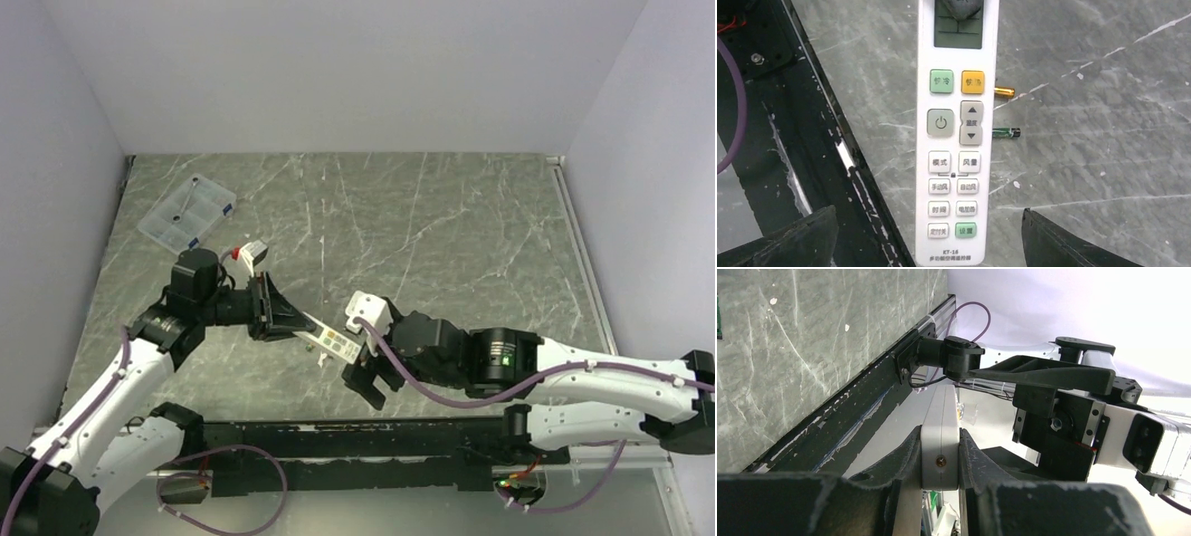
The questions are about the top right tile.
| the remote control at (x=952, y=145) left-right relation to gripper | right |
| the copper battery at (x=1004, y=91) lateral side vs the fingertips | right |
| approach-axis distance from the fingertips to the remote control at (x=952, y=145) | 2.7 centimetres |
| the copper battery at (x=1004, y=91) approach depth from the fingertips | 21.9 centimetres |
